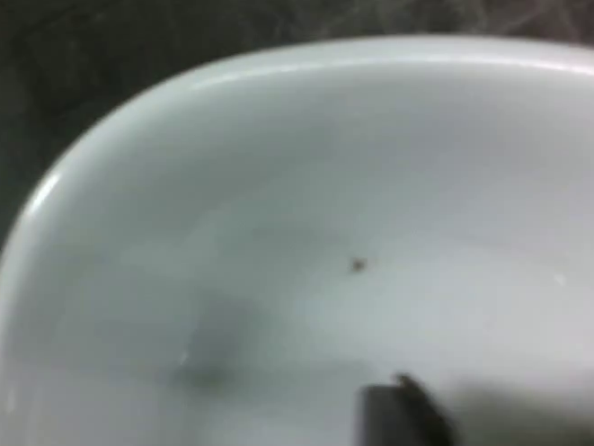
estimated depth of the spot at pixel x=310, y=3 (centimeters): 12.2
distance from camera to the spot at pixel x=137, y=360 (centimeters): 12.7
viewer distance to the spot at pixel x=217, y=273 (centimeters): 12.6
